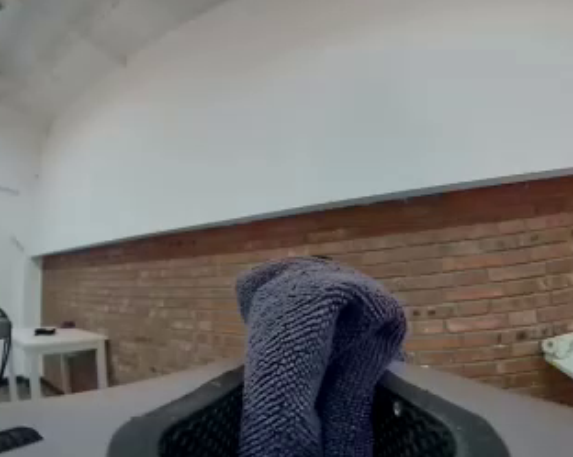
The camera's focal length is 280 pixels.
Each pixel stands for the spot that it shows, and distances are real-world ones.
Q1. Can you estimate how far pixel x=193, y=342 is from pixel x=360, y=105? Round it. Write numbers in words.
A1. fifty-six inches

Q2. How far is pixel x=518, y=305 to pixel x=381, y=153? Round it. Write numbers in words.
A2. thirty inches

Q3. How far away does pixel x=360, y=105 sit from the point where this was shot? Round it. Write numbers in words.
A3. forty-one inches

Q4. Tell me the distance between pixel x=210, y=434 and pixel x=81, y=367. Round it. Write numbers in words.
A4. one hundred six inches

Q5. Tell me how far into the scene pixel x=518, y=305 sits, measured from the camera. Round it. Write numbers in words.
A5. thirty-one inches

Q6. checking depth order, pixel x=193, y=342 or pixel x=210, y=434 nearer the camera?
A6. pixel x=210, y=434

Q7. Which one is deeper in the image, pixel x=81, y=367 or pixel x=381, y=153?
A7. pixel x=81, y=367

